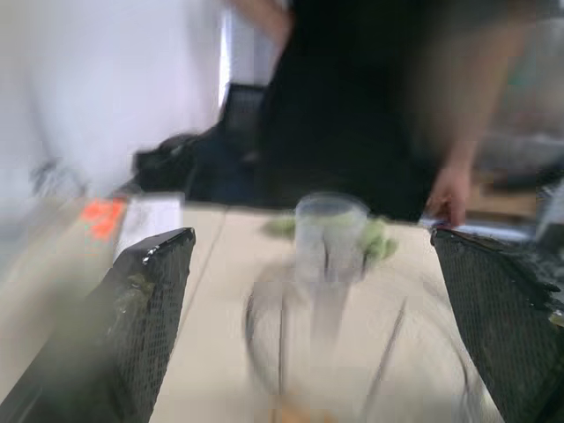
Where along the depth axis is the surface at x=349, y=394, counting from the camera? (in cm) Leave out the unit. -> 31.5
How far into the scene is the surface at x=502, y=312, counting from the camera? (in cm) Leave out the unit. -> 6.9
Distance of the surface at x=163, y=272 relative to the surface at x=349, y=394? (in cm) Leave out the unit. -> 29.7
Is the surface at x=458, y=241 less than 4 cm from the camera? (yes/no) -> no
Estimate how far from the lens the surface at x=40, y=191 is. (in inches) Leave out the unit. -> 32.3
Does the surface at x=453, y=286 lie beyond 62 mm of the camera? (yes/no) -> yes
